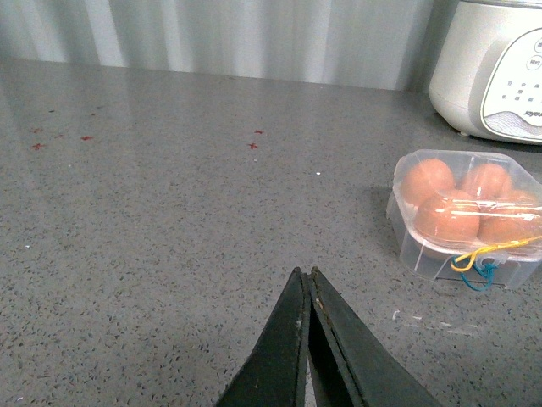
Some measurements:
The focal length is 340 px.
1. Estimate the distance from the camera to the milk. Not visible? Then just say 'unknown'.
unknown
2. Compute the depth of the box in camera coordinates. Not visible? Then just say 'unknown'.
23.0 centimetres
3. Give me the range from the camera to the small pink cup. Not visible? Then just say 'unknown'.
unknown
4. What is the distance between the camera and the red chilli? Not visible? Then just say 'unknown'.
unknown
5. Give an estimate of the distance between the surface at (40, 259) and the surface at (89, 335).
8.8 centimetres
